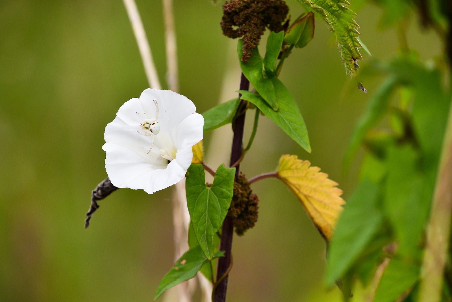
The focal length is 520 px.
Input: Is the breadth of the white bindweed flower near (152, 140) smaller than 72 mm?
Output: yes
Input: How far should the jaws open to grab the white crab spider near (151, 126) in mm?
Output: approx. 9 mm
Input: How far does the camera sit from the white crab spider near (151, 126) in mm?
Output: approx. 228 mm
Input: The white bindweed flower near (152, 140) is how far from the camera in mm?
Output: approx. 238 mm
